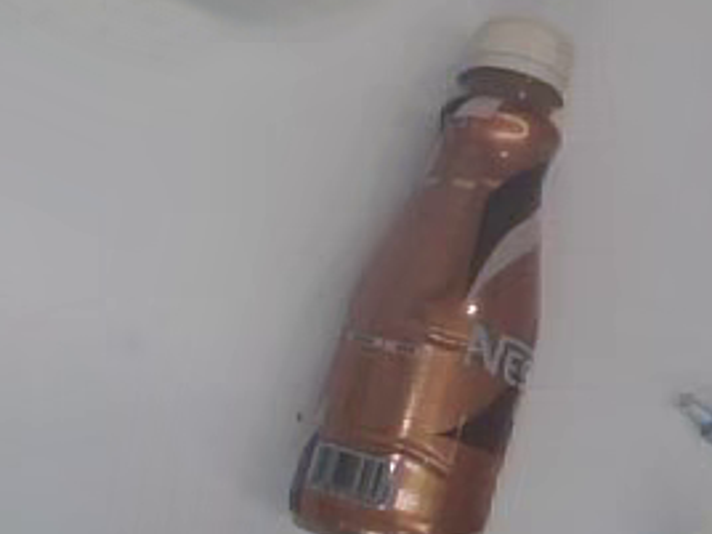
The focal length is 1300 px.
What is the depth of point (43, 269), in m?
0.414
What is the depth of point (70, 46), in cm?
42.1
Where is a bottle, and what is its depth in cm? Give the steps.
Pixel: (402, 458)
Opposite edges: (373, 260), (537, 313)
Size in the image = sqrt((537 - 373)**2 + (313 - 260)**2) = 172 px
Actual size ~ 5.0 cm
Depth = focal length * actual size / size in the image = 1300 * 5.0 / 172 = 37.8 cm
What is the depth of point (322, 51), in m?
0.427
